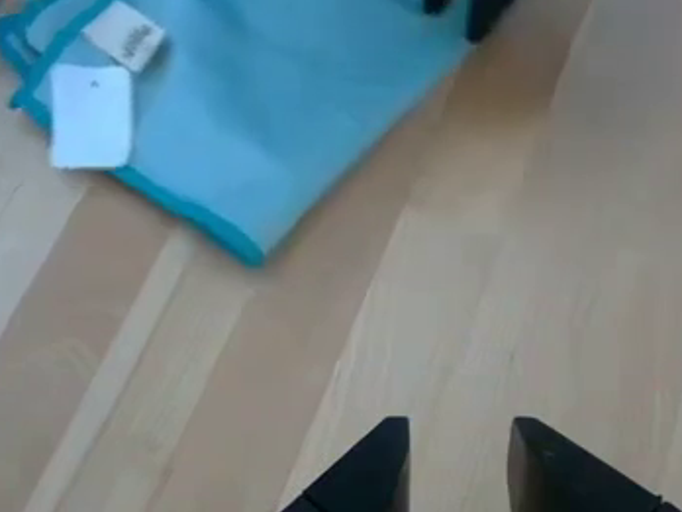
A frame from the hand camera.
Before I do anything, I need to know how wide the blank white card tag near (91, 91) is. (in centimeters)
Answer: 3.6 cm
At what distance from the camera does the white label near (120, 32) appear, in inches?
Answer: 12.5 in
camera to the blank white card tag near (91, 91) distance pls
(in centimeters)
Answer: 30.4 cm
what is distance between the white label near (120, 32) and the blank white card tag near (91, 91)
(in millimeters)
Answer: 38 mm
